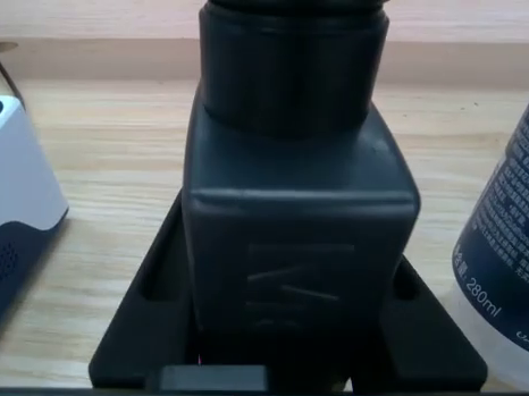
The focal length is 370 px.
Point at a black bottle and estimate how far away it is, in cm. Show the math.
Location: (302, 196)
Edges: (184, 181), (413, 181)
Span in the image = 413 − 184 = 229 px
Actual span ≈ 3.6 cm
Depth = focal length × actual span / span in the image = 370 × 3.6 / 229 = 5.8 cm
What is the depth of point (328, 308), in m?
0.068
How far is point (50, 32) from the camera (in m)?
0.435
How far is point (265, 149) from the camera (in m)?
0.063
